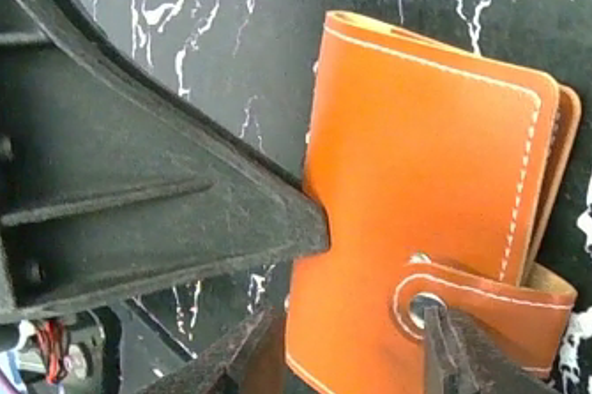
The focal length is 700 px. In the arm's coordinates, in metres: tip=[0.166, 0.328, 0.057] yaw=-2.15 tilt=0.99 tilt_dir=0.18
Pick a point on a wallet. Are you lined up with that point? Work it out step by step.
Wallet: pixel (437, 142)
Spot straight below the gripper: (420, 298)
Offset right in the image ≈ 0.002 m
Offset up in the image ≈ 0.037 m
Image right, in the arm's axes = (cos(yaw), sin(yaw)) = (cos(-2.15), sin(-2.15)) = (-0.547, -0.837)
Image up, in the arm's axes = (-sin(yaw), cos(yaw)) = (0.837, -0.547)
Move = offset right × image right + offset up × image up = 0.002 × (-0.547, -0.837) + 0.037 × (0.837, -0.547) = (0.030, -0.022) m
New position = tip + move = (0.166, 0.328) + (0.030, -0.022) = (0.196, 0.306) m
Distance to move = √(0.030² + (-0.022)²) = 0.037 m
Lined up (within 0.02 m)? 0.037 ≥ 0.02, so no
